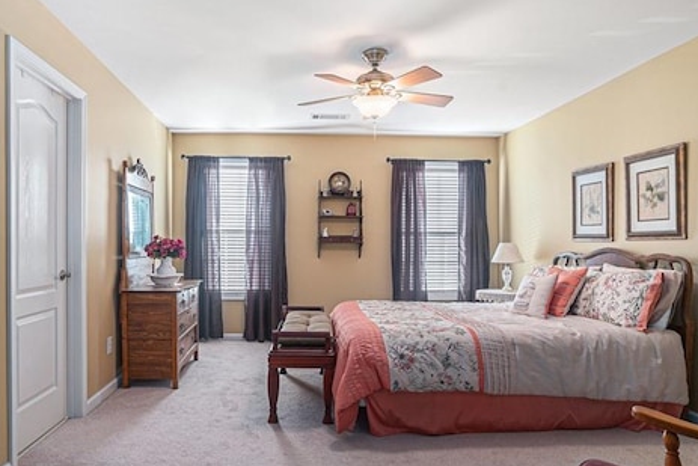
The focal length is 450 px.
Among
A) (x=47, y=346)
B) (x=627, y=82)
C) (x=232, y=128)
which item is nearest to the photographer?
(x=47, y=346)

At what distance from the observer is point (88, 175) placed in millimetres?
3158

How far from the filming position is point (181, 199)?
5628 mm

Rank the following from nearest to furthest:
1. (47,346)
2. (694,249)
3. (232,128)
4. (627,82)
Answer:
(47,346) → (694,249) → (627,82) → (232,128)

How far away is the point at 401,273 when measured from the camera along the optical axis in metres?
5.79

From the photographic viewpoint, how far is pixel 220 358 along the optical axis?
15.4 feet

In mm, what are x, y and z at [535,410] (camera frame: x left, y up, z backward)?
(-1191, -1149, -2973)

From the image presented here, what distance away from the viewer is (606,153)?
419 centimetres

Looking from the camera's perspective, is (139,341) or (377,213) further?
(377,213)

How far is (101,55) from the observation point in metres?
3.33

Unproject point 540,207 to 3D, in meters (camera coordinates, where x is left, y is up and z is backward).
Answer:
(-2.12, 0.28, -5.25)

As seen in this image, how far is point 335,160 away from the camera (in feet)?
19.2

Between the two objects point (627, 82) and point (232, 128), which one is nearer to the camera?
point (627, 82)

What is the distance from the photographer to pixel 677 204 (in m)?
3.46

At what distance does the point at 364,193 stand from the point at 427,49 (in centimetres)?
265

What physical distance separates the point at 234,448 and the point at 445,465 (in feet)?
4.00

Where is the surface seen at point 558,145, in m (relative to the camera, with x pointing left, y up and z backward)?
(-2.16, 0.90, -4.92)

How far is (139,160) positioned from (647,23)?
419 centimetres

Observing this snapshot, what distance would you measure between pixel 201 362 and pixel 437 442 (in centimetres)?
270

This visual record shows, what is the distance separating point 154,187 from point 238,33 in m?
2.45

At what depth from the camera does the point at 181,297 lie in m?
3.96

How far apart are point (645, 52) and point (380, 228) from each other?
319 cm

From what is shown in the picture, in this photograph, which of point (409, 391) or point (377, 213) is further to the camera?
point (377, 213)
